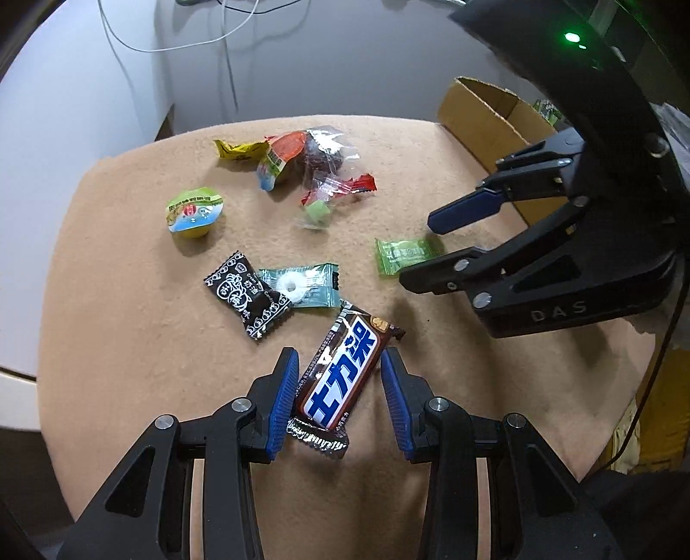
If the camera were centred on the mint packet at (302,284) and should pan to centre the green jelly cup, which pan direction would be an error, left or right?
right
From the camera's view, which of the two is not the rightmost: the green jelly cup or the mint packet at (302,284)?
the green jelly cup
